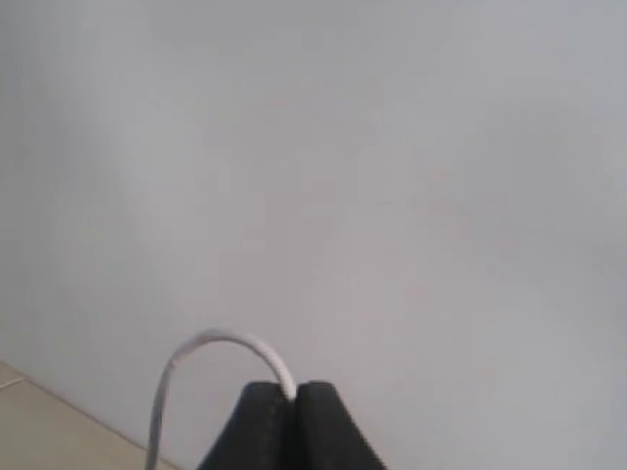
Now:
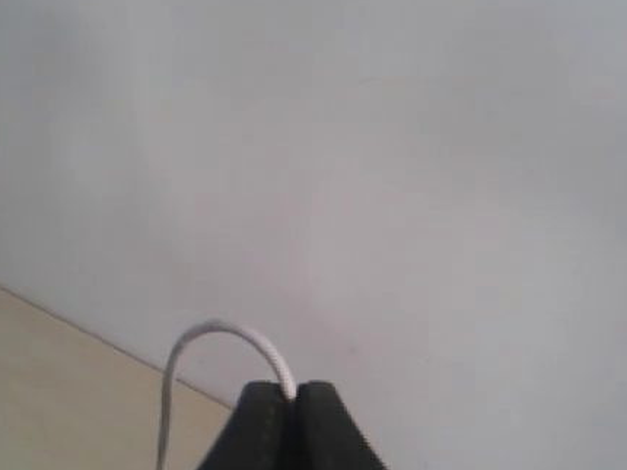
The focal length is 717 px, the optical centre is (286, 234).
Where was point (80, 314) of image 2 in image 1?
[104, 411]
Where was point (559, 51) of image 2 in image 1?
[556, 188]
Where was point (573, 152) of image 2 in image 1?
[573, 278]
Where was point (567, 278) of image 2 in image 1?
[573, 395]
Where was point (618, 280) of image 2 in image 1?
[621, 400]
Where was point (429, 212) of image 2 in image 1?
[441, 327]
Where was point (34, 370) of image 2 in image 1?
[57, 466]
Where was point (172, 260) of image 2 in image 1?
[196, 361]
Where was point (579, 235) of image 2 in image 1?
[582, 355]
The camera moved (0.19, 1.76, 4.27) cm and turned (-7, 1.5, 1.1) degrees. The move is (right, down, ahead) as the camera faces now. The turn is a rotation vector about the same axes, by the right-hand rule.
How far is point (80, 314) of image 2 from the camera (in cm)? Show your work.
Same point in image 1: (104, 411)
Lens distortion: small
Without the rotation = (104, 411) rotated by (7, -1.5, -1.1) degrees = (91, 325)
Disparity in x = 91 − 80 = 11 px
Pixels from centre = 91 − 286 = -195 px
Depth = (focal length × move right − pixels from centre × move ahead) / disparity = (717 × 0.19 − (-195) × 4.27) / 11 = (136.23 − (-832.65)) / 11 = 968.88 / 11 = 88.1 cm
